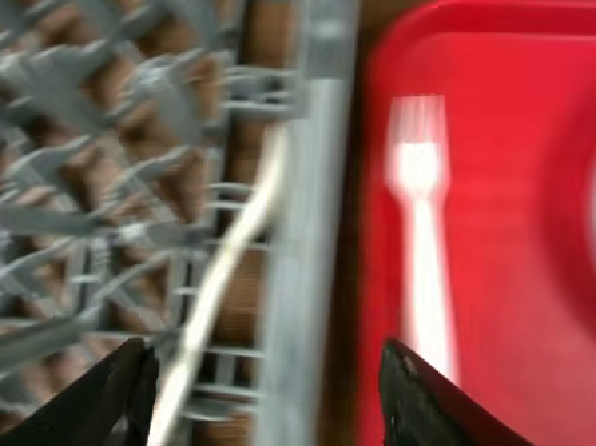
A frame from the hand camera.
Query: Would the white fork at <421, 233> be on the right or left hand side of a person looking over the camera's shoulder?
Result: right
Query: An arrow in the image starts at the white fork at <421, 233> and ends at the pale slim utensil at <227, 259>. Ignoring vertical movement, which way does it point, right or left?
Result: left
